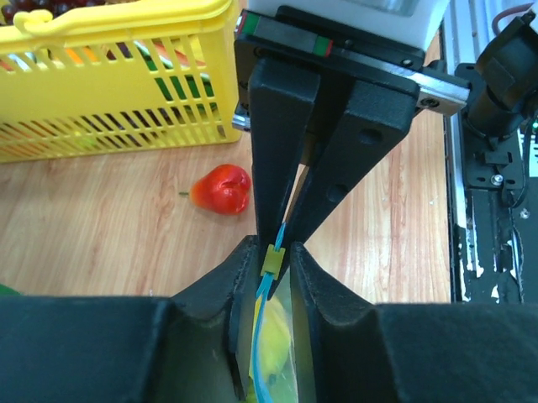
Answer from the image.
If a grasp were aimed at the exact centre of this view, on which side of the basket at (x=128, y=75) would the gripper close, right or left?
right

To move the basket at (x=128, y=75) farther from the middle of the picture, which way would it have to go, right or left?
left

